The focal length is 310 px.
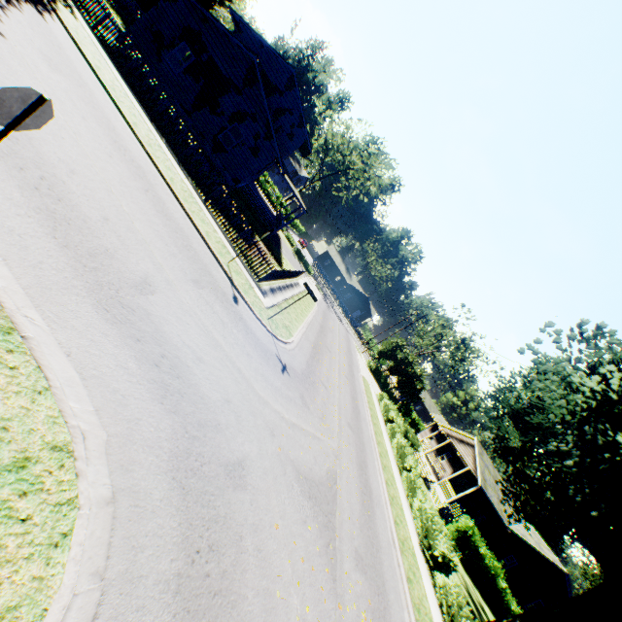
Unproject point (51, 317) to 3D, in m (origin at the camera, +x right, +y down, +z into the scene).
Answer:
(-3.86, 0.09, 4.64)

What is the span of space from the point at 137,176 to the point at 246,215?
15.9 meters

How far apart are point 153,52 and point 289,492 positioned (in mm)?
24812

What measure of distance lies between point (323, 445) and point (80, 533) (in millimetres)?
9159

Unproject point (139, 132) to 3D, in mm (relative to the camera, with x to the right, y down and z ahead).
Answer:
(-7037, -7316, 12758)

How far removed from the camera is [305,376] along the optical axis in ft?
48.1

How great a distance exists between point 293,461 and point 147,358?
5.14m

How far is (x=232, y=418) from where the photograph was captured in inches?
288

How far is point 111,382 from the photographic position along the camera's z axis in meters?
4.88

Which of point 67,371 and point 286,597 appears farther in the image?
point 286,597

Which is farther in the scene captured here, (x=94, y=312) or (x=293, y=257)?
(x=293, y=257)

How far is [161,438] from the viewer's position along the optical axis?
5141 mm

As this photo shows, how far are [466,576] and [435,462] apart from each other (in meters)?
18.3

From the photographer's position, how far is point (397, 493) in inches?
698

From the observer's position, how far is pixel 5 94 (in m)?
2.83

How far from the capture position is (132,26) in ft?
60.2

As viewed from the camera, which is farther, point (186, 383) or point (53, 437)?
point (186, 383)

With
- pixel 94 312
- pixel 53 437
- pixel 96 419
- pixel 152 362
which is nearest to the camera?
pixel 53 437

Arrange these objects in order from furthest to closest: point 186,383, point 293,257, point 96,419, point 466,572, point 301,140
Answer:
point 293,257 > point 301,140 > point 466,572 > point 186,383 > point 96,419

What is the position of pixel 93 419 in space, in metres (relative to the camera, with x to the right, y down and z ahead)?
(-3.00, 1.49, 4.29)

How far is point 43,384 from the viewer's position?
3875 mm

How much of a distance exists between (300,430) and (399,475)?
14.3 m

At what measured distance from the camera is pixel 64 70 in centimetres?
991
